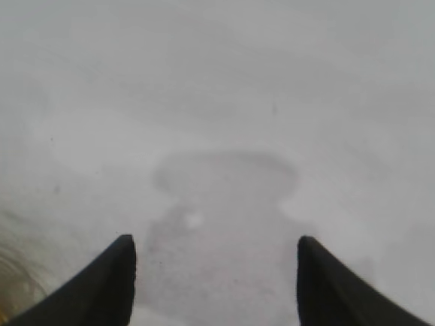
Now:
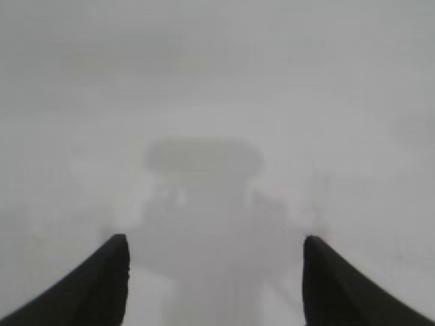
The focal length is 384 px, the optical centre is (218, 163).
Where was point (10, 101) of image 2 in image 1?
[287, 110]
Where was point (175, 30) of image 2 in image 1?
out of view
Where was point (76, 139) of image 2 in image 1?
[347, 183]
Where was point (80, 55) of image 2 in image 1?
[388, 89]
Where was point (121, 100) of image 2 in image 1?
[418, 158]
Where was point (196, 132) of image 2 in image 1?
out of view
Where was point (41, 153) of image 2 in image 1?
[301, 184]
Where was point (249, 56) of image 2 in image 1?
out of view
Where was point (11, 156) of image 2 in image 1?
[266, 174]
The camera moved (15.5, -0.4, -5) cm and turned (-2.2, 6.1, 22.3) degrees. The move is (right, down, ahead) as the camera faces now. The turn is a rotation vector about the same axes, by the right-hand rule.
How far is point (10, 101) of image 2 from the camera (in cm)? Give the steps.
In image 1: (287, 110)
Lens distortion: small
Corrected for the turn = (287, 110) rotated by (2.2, -6.1, -22.3) degrees = (219, 81)
Disparity in x = 219 − 10 = 209 px
Pixels from centre = 219 − 218 = 1 px
Depth = (focal length × move right − pixels from centre × move ahead) ÷ disparity = (384 × 15.5 − 1 × (-5)) ÷ 209 = (5952 − (-5)) ÷ 209 = 5957 ÷ 209 = 28.5 cm
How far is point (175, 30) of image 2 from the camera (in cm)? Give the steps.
In image 1: out of view, so can't triangulate
Depth ≈ 29.8 cm
